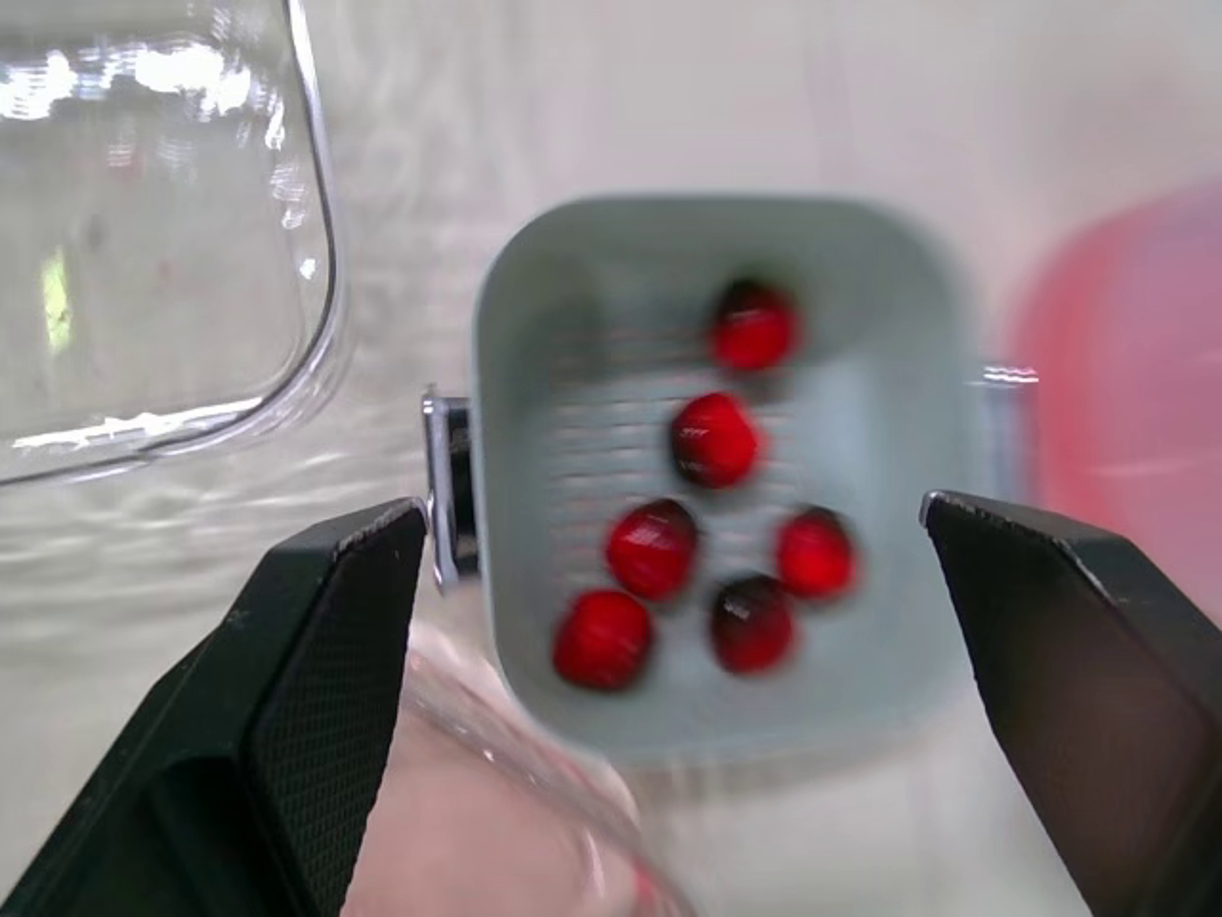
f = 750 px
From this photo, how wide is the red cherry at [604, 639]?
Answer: 0.027 meters
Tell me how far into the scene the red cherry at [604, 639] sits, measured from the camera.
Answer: 0.217 meters
